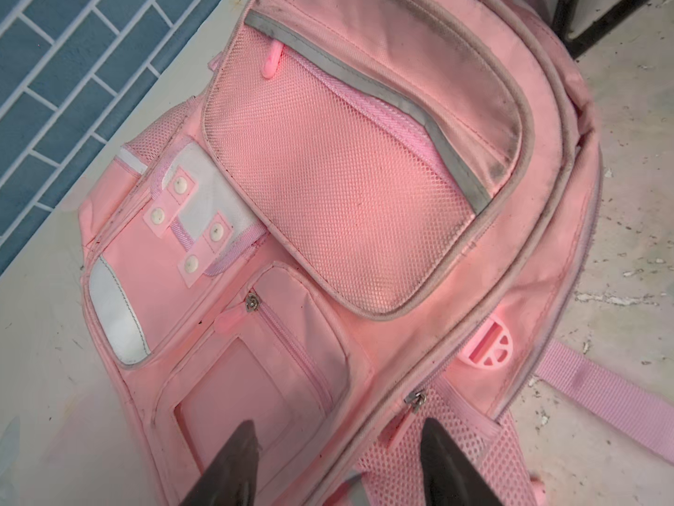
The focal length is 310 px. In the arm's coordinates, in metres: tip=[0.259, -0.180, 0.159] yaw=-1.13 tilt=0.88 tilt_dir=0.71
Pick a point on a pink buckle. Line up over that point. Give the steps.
Pink buckle: pixel (486, 352)
Where the gripper would land: (381, 410)
Error right in the picture: about 0.060 m
Error up in the picture: about 0.027 m
Picture right, in the arm's axes = (cos(yaw), sin(yaw)) = (cos(-1.13), sin(-1.13)) = (0.427, -0.904)
Picture up, in the arm's axes = (-sin(yaw), cos(yaw)) = (0.904, 0.427)
Move = error right * picture right + error up * picture up = 0.060 * (0.427, -0.904) + 0.027 * (0.904, 0.427) = (0.050, -0.043) m
Target = tip + move = (0.259, -0.180) + (0.050, -0.043) = (0.309, -0.223) m
Length of the move = sqrt(0.050^2 + (-0.043)^2) = 0.066 m
Lined up before moving (within 0.02 m)? 0.066 >= 0.02, so no
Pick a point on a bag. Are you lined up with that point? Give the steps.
Bag: pixel (337, 230)
Where the gripper would land: (381, 410)
Error right in the picture: about -0.017 m
Error up in the picture: about 0.092 m
Picture right, in the arm's axes = (cos(yaw), sin(yaw)) = (cos(-1.13), sin(-1.13)) = (0.427, -0.904)
Picture up, in the arm's axes = (-sin(yaw), cos(yaw)) = (0.904, 0.427)
Move = error right * picture right + error up * picture up = -0.017 * (0.427, -0.904) + 0.092 * (0.904, 0.427) = (0.076, 0.055) m
Target = tip + move = (0.259, -0.180) + (0.076, 0.055) = (0.335, -0.125) m
Length of the move = sqrt(0.076^2 + 0.055^2) = 0.094 m
Lined up (within 0.02 m)? 0.094 >= 0.02, so no
